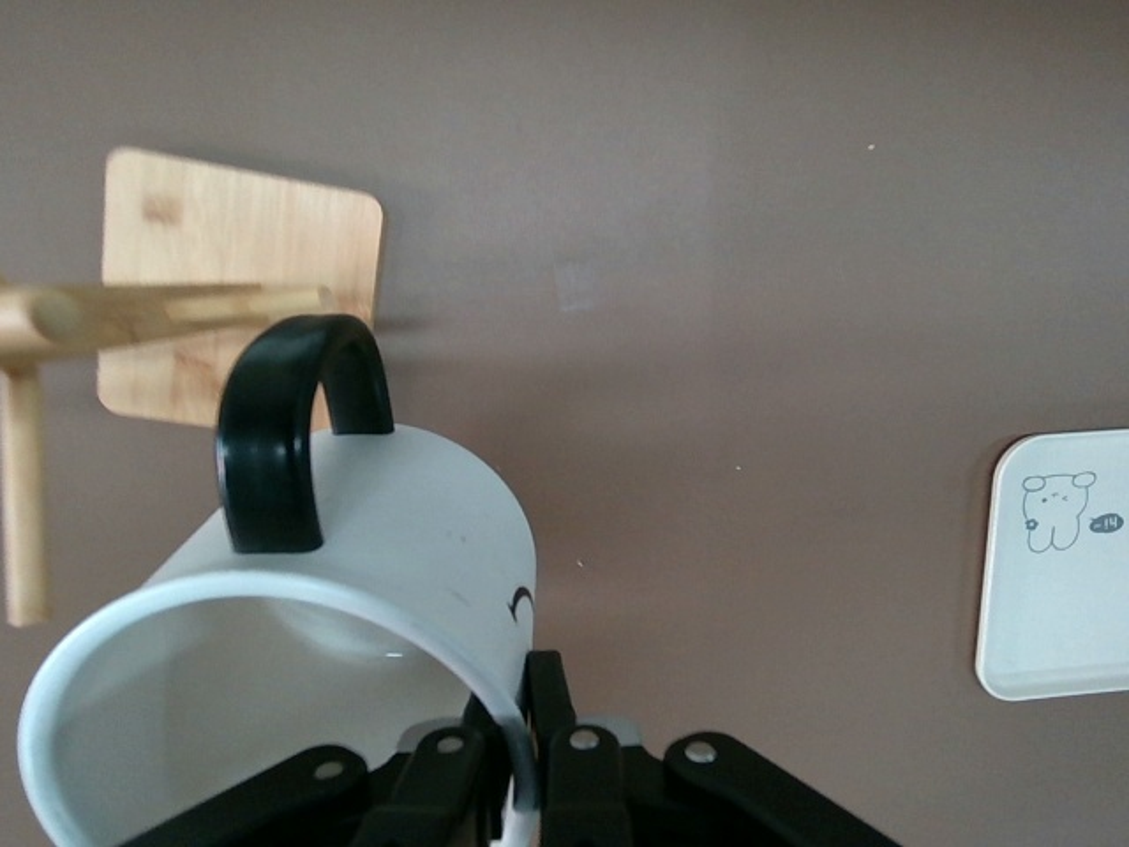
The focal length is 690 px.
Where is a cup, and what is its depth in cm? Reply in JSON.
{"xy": [265, 648], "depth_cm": 18.4}
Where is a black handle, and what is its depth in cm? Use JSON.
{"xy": [304, 352], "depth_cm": 11.2}
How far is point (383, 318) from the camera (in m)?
0.442
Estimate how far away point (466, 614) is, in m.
0.120
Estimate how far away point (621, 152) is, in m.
0.433
